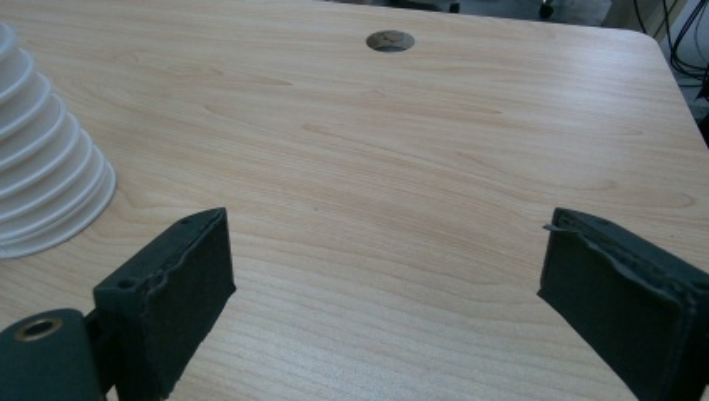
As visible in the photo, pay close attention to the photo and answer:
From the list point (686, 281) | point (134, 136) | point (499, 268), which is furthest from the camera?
point (134, 136)

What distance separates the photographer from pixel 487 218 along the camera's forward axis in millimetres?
212

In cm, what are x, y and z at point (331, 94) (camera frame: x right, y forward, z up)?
(-1.8, 30.7, 8.9)

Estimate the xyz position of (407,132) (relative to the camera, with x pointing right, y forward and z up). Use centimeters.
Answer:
(3.9, 26.8, 5.0)

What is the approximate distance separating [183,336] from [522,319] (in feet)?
0.505

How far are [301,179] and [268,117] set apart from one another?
0.078 meters

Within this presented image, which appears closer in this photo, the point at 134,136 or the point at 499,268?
the point at 499,268

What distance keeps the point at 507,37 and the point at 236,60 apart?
0.271 meters

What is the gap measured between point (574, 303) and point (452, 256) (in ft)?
0.370

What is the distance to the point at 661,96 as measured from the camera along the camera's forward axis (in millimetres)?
289

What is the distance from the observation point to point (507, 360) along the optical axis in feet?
0.522

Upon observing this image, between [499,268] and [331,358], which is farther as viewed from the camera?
[499,268]

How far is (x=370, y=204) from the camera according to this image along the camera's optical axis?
0.223 meters

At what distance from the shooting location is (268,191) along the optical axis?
23.3 cm

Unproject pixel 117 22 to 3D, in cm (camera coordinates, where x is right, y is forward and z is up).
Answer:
(-27.9, 42.7, 21.0)

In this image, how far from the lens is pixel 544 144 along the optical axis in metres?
0.254

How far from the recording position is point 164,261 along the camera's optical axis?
67mm

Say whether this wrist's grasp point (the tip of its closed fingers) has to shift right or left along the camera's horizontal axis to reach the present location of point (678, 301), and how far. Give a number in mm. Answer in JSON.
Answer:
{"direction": "right", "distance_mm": 43}

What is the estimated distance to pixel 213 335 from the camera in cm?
17.1

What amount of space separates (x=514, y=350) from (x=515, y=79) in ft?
0.781

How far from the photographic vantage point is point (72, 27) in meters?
0.421

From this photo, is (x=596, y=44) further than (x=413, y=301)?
Yes

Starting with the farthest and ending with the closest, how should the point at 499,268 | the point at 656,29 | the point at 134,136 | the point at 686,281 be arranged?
the point at 656,29 → the point at 134,136 → the point at 499,268 → the point at 686,281

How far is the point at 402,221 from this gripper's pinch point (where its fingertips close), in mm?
103

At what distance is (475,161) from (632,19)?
1.551 meters

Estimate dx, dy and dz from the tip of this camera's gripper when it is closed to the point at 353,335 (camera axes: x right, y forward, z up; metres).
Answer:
(-0.009, 0.057, -0.056)

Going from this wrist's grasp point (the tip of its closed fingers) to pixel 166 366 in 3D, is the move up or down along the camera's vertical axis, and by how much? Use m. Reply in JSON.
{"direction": "down", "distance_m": 0.024}
